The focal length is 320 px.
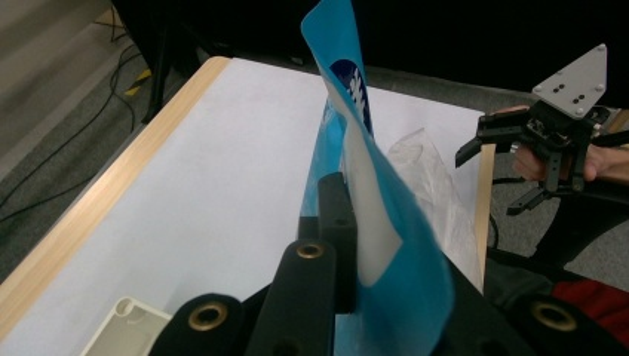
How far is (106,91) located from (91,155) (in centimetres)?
42.7

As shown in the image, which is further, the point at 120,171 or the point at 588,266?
the point at 588,266

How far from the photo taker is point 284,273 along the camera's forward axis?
2.54 inches

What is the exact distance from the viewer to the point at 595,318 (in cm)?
41.4

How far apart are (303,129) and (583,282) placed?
48.6cm

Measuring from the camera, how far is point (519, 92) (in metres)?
1.466

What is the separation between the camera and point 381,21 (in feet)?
4.351

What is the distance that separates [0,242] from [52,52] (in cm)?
82.0

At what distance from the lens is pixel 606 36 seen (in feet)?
3.712

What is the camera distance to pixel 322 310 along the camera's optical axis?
0.055 m

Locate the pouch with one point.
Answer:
[371,223]

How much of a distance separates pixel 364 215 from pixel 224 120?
524 mm

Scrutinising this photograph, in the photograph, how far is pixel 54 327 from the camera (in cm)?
38.0

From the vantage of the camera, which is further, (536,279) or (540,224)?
(540,224)

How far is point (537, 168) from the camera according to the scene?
395mm

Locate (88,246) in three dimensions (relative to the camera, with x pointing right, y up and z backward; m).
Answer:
(-0.309, -0.094, -0.436)

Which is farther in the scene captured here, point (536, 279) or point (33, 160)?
point (33, 160)

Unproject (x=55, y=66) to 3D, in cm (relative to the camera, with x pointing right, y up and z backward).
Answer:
(-139.1, 60.2, -171.3)
